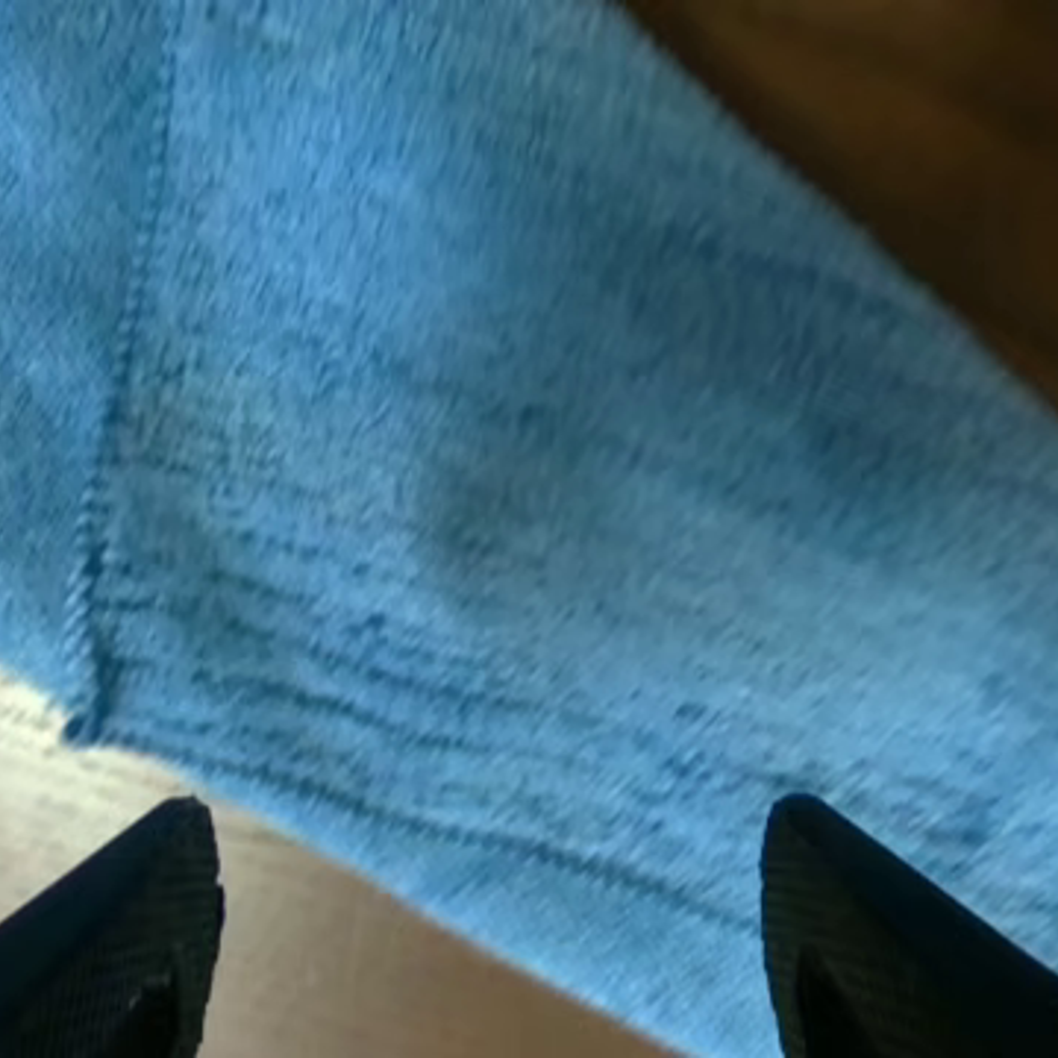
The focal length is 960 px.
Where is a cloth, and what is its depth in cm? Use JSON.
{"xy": [286, 342], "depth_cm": 14.2}
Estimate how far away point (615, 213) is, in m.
0.140
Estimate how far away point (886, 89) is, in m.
0.139
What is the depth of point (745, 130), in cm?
14.0
